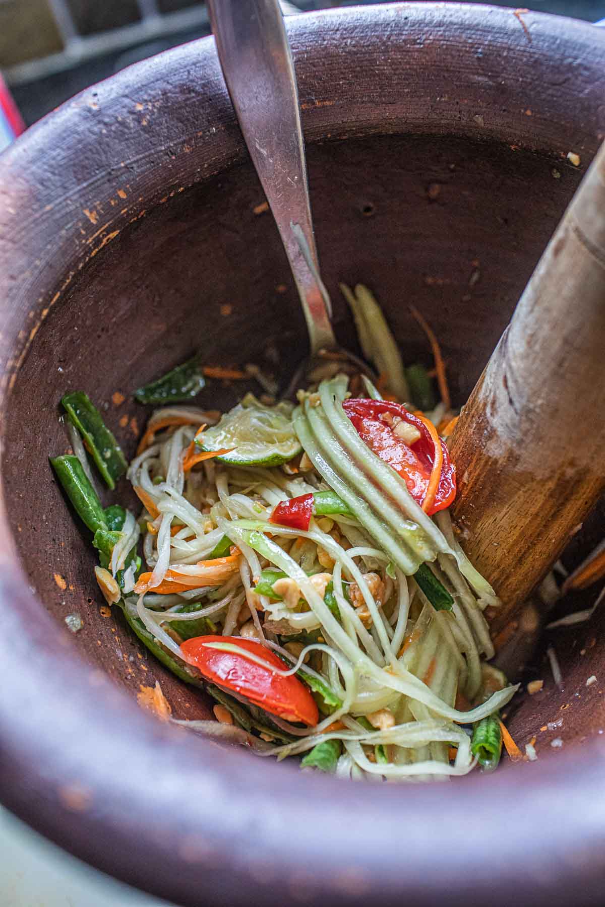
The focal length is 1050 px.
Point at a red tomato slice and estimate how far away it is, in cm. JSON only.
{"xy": [251, 675], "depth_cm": 32.2}
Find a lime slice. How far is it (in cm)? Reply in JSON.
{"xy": [254, 435], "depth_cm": 36.9}
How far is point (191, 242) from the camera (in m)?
0.366
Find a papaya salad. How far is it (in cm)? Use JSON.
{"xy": [305, 565], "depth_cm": 34.0}
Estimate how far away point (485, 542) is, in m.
0.335
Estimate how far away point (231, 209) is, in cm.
36.7
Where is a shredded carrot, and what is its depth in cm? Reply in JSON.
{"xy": [435, 357], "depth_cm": 41.4}
